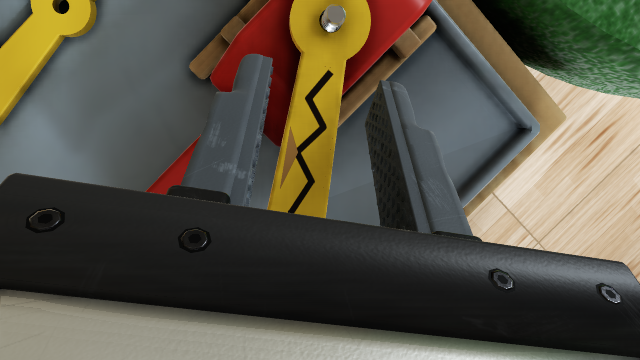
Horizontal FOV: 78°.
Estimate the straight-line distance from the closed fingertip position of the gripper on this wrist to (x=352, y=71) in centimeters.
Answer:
3.8

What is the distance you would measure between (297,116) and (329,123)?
0.013 m

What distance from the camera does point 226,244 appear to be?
0.198ft

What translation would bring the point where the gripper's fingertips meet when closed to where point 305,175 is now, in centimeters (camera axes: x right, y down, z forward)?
(-0.7, 3.1, 1.7)

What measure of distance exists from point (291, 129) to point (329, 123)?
16 millimetres

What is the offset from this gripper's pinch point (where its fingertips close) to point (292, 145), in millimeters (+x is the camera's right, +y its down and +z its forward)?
(-12, 19, 14)

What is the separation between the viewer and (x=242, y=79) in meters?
0.124

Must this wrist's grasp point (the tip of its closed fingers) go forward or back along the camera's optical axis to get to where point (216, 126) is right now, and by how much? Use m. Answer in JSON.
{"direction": "back", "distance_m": 0.046}

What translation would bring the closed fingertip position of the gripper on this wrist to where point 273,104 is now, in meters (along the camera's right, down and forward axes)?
(-0.023, -0.003, 0.040)

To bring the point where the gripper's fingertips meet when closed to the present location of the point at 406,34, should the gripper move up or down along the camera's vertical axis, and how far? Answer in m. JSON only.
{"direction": "up", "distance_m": 0.055}

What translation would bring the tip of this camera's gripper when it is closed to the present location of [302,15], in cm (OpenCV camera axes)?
(-0.7, -3.1, 0.6)

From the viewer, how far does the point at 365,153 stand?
272 millimetres

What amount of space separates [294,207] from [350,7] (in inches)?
3.27

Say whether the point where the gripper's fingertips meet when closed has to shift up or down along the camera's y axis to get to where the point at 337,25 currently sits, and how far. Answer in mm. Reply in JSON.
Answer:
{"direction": "up", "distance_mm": 24}

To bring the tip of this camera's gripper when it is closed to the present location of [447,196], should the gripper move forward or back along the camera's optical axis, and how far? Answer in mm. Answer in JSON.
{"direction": "back", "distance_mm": 48}

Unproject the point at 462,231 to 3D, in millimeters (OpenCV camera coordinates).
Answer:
(33, 12, 93)

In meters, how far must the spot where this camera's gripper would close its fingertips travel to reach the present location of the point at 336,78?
0.015

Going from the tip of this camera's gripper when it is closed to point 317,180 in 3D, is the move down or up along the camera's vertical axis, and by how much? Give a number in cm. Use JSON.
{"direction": "down", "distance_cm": 3.3}

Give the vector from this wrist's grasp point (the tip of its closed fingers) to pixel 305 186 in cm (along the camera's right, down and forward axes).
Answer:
(-0.7, 3.5, 1.8)

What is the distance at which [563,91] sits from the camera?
104.5cm
